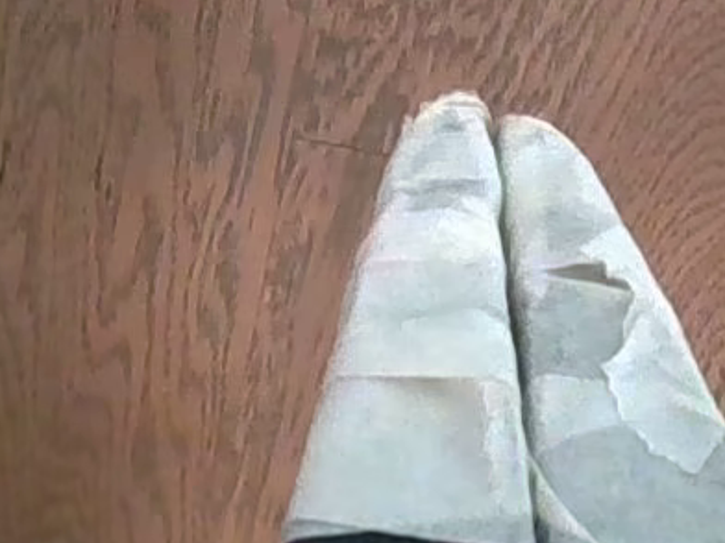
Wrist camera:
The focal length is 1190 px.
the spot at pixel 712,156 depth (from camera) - 54.1 centimeters
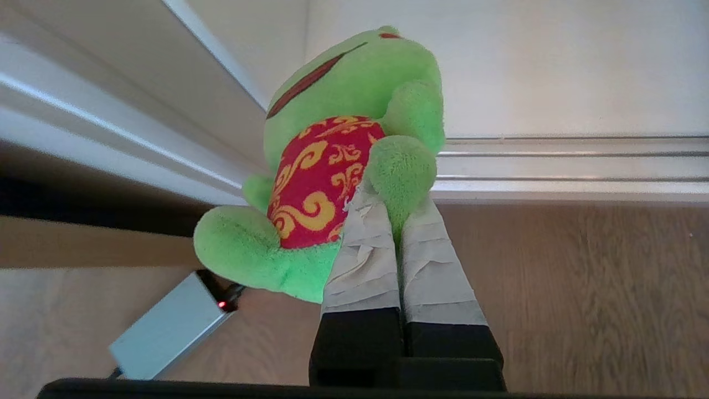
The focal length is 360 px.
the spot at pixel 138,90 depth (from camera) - 28.8 centimeters
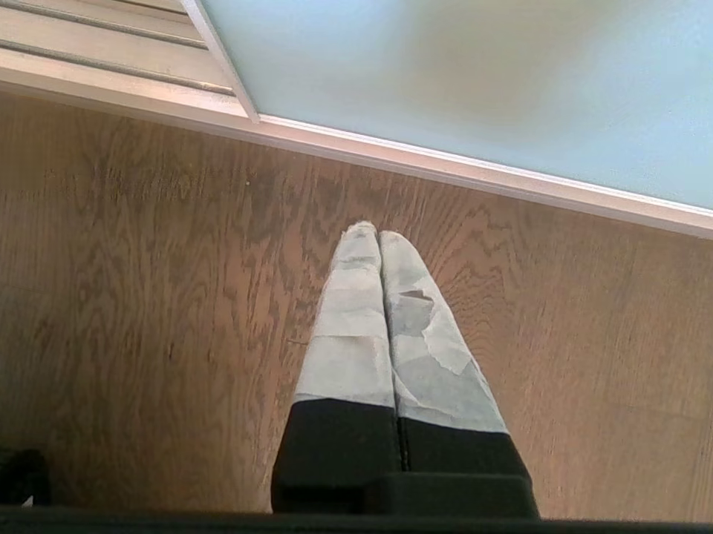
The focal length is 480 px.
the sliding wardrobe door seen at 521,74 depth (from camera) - 28.5 centimeters
